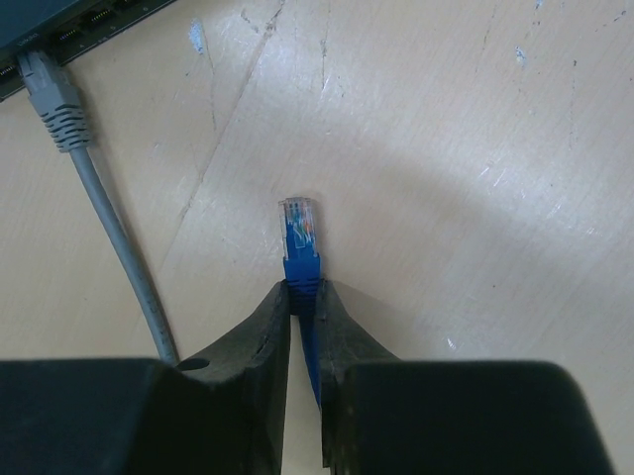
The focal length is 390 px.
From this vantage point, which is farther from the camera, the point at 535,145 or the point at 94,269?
the point at 94,269

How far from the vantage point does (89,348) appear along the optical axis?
0.175 m

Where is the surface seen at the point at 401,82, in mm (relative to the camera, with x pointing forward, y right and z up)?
(135, 29, 55)

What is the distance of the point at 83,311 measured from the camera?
0.564 feet

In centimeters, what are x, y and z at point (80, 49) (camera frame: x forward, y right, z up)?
(14.8, -9.1, 7.3)

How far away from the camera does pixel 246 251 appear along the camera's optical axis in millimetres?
155

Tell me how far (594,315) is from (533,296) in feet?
0.072

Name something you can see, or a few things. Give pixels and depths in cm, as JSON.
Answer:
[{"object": "blue plug", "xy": [299, 231], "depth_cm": 14.2}, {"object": "grey plug", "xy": [50, 94], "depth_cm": 13.9}]

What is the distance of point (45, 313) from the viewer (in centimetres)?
17.5

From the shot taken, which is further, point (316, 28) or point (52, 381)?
point (316, 28)

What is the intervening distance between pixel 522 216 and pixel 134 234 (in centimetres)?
15.0

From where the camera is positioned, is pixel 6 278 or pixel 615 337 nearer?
pixel 615 337

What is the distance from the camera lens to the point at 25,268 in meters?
0.173

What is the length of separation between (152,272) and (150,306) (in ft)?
0.046

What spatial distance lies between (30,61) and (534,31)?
0.565 feet

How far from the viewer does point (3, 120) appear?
0.529 ft

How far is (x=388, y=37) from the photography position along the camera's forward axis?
13.3cm

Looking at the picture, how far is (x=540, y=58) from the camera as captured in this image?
4.99 inches
